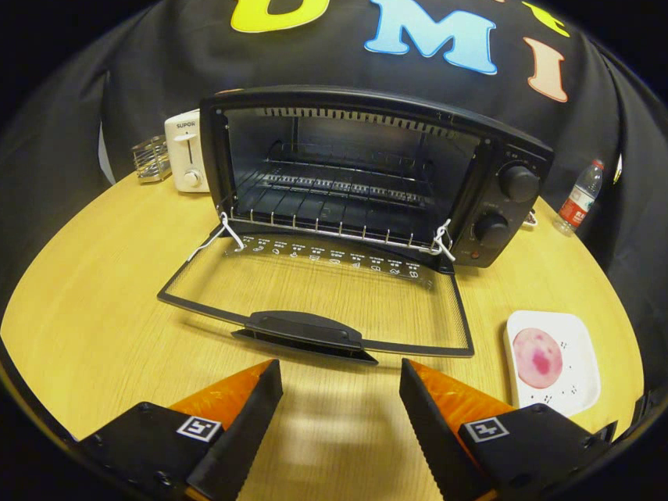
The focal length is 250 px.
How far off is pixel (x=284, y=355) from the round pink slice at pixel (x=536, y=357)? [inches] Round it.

10

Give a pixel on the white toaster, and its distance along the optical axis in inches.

(x=186, y=149), 13 inches

